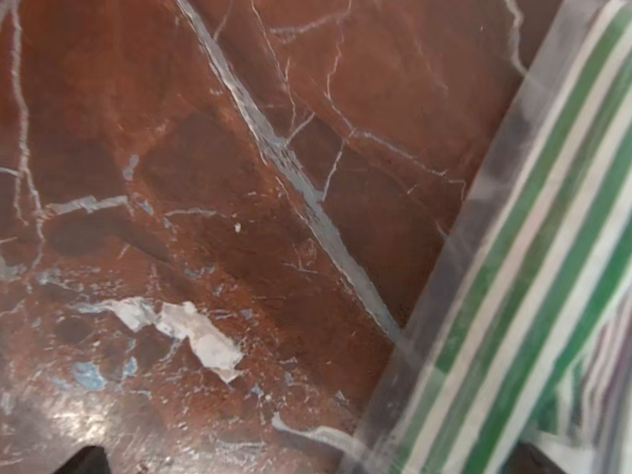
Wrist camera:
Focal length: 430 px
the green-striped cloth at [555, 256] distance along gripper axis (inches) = 2.5
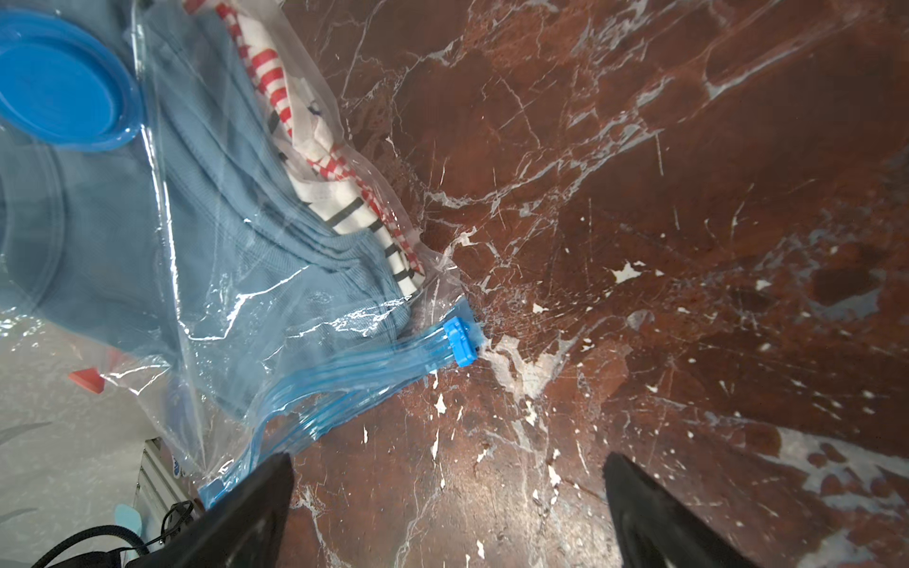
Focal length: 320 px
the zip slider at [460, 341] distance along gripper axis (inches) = 4.5
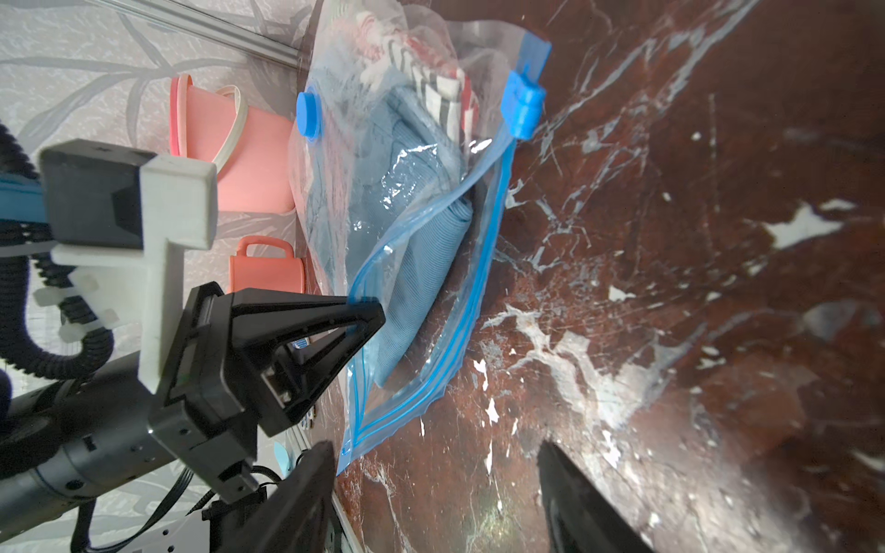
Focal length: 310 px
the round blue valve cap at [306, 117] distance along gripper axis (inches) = 9.6
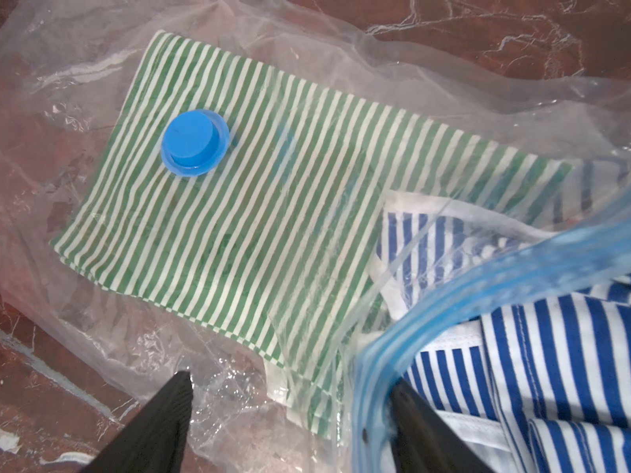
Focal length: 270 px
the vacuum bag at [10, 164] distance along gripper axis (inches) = 6.2
